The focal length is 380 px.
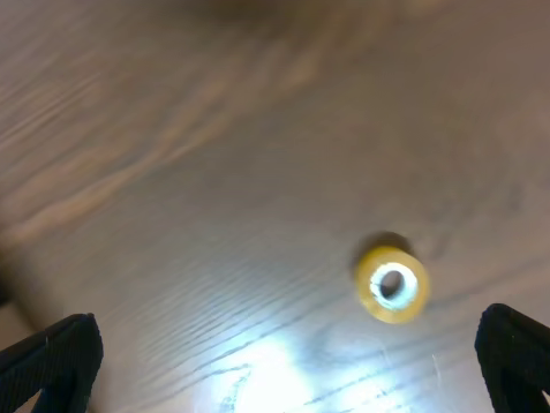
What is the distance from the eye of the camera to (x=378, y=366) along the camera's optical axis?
1.017 feet

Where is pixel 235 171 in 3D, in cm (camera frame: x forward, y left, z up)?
(30.0, 3.1, 2.8)

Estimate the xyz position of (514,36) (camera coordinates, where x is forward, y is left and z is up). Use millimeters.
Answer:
(289, -189, 134)

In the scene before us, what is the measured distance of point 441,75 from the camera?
0.29 m

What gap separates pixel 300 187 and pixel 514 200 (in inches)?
6.87

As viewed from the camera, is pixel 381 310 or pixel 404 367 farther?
pixel 404 367

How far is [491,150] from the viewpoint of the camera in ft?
0.97

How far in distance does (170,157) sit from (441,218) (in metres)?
0.22

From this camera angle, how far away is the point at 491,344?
91mm

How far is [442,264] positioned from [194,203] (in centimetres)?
20.7

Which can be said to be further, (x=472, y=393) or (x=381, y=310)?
(x=472, y=393)

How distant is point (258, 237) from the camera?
30.3 cm

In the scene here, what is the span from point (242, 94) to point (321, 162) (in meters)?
0.08

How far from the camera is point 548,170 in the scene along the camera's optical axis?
0.30 metres

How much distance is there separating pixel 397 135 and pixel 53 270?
0.30 m

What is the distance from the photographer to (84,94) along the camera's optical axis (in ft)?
0.97

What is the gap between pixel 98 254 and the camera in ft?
1.00

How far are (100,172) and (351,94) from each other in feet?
0.69

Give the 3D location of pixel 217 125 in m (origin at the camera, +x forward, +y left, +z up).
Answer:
(0.297, 0.046, 0.064)

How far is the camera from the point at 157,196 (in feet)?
0.99
